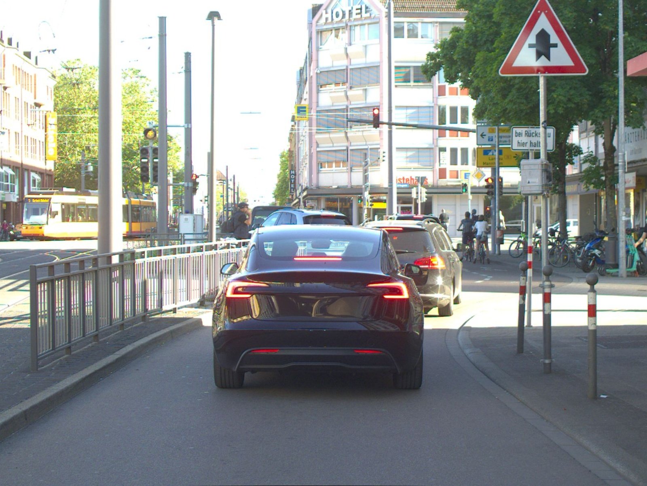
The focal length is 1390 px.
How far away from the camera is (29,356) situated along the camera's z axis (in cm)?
1400

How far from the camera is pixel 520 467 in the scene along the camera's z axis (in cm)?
855

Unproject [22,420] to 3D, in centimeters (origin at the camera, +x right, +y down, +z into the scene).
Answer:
(-211, 123, 968)

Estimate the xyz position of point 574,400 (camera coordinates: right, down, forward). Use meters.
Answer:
(2.03, 1.27, 11.24)

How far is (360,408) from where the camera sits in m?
11.2

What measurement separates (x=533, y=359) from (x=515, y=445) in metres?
4.98

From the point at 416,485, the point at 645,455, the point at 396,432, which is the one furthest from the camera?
the point at 396,432

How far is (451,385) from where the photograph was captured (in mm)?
12595

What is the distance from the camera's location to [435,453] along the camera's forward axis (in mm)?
9064

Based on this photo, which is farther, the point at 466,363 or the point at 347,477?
the point at 466,363

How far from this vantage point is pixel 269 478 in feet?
26.8

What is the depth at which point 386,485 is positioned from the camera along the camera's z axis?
8007 millimetres

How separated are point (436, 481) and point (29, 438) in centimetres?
311

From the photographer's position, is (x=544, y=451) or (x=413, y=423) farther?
(x=413, y=423)

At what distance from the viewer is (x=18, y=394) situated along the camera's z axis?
11.0 m

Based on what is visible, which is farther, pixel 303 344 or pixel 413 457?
pixel 303 344

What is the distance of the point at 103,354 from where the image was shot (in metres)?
14.1

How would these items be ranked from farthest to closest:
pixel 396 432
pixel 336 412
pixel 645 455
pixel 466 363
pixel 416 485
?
1. pixel 466 363
2. pixel 336 412
3. pixel 396 432
4. pixel 645 455
5. pixel 416 485

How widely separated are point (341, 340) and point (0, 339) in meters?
6.08

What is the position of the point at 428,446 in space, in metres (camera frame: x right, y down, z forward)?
(0.70, 1.35, 9.31)

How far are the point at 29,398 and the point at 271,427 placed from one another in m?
2.01

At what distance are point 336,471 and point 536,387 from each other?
172 inches

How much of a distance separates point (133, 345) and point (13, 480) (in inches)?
270
